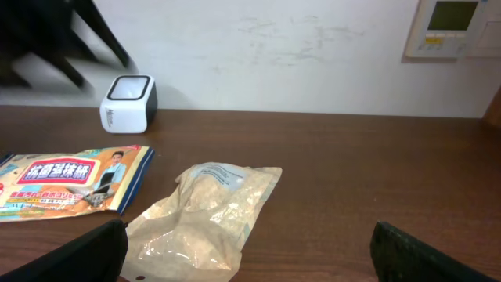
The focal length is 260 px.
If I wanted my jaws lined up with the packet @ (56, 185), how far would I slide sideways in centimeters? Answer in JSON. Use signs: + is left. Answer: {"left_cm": 25.0}
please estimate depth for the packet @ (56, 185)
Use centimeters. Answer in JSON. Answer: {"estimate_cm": 32.7}
